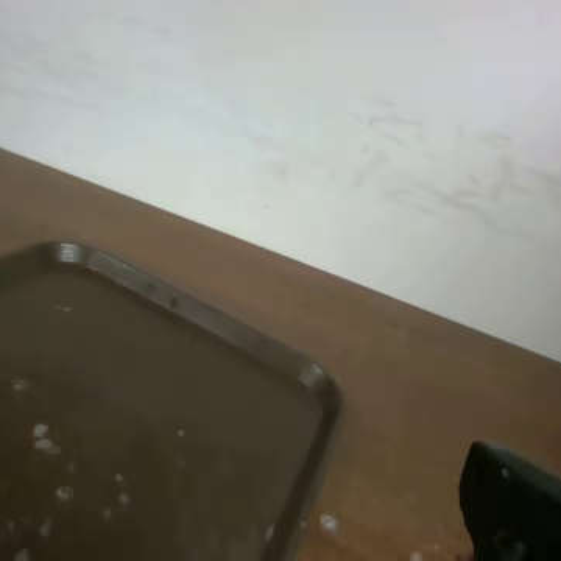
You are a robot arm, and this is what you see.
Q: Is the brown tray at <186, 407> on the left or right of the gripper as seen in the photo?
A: Left!
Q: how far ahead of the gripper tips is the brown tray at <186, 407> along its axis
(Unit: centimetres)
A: It's 21.2 centimetres.
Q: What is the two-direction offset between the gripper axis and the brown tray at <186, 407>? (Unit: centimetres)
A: It's 2.4 centimetres left and 15.7 centimetres down.
